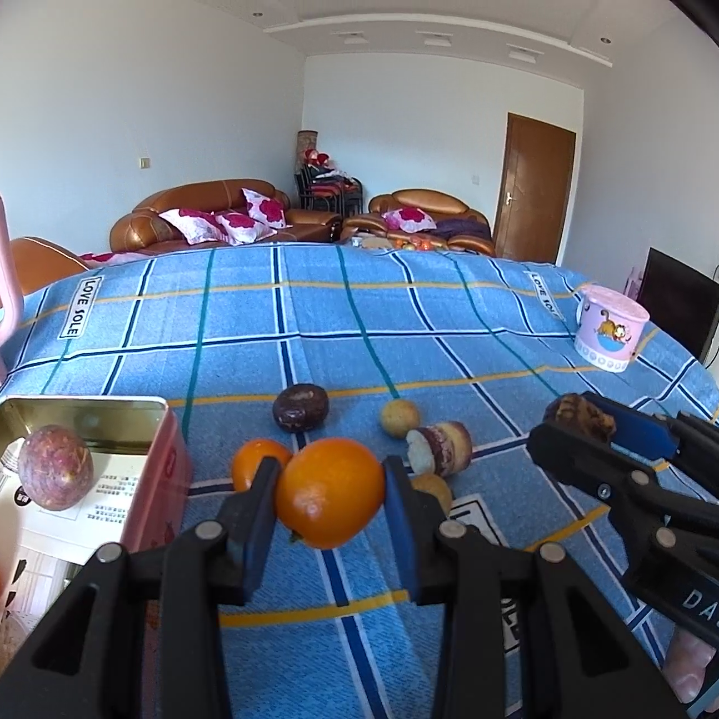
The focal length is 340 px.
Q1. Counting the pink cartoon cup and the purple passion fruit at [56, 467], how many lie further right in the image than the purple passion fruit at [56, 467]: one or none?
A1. One.

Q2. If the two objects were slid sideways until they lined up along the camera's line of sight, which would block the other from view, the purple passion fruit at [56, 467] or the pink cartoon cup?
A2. The purple passion fruit.

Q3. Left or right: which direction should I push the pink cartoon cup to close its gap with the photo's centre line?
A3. Left.

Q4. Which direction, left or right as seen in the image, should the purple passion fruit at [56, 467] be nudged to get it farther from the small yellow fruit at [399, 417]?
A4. Left.

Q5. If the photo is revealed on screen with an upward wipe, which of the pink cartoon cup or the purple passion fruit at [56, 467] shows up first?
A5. The purple passion fruit.

